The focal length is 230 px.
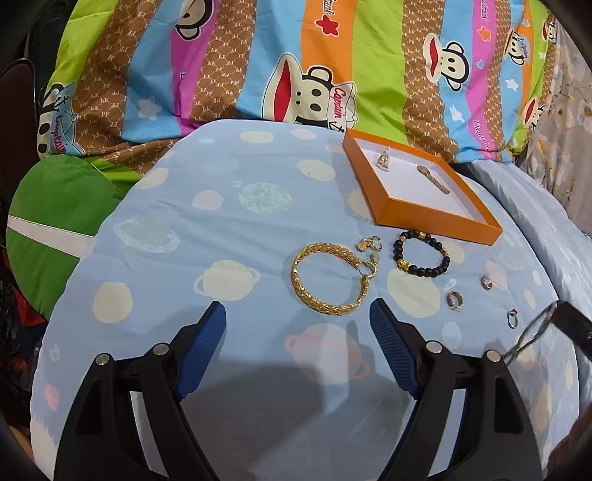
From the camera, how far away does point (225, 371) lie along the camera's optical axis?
0.353 ft

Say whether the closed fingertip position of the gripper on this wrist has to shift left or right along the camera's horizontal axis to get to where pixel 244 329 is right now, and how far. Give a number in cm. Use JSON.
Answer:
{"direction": "left", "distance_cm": 3.1}

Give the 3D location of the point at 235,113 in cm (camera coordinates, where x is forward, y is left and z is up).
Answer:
(41.2, 12.5, 26.3)

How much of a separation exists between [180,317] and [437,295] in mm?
198

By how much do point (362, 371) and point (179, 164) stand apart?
0.908 ft

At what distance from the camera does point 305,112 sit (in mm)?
415

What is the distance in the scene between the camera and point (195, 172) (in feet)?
0.759

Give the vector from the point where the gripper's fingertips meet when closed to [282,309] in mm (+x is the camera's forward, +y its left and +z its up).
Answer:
(11, 9, -9)

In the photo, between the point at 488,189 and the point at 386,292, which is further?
the point at 488,189

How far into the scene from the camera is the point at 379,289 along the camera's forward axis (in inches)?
6.42

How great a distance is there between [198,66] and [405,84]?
0.504 m

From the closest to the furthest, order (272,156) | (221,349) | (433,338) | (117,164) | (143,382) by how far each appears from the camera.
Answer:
(143,382) → (221,349) → (433,338) → (272,156) → (117,164)

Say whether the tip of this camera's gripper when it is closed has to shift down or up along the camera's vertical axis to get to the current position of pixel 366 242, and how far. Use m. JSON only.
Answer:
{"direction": "up", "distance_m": 0.033}

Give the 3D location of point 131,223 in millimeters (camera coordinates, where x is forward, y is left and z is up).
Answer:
(166, 147, 15)

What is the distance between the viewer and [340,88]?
42.6cm

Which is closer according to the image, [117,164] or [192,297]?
[192,297]

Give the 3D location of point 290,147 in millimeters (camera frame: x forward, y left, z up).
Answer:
(307, 7, 132)

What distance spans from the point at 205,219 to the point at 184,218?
0.019m

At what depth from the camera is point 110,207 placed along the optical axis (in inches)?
11.62

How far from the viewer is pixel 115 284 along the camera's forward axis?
0.125 meters

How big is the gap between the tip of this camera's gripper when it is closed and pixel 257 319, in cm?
2.8

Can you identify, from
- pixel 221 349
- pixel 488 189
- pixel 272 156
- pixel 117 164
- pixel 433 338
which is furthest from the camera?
pixel 488 189

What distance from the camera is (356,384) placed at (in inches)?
4.40

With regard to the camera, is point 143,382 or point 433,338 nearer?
point 143,382

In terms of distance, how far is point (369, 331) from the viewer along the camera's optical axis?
0.453ft

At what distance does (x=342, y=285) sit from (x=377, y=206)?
0.309ft
